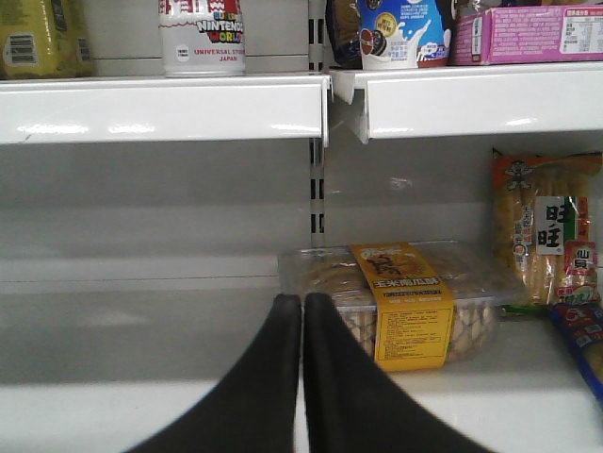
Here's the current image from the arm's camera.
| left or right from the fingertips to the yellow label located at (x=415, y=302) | Right. |
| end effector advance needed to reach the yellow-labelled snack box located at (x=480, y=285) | 11.9 inches. |
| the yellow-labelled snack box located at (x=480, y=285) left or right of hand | Right. |
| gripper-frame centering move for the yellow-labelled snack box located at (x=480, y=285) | Right 7.0 inches, then down 6.4 inches. |
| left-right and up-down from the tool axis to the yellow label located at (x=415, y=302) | Right 4.2 inches, then down 6.4 inches. |
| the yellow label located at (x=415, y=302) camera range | 16.9 inches. |
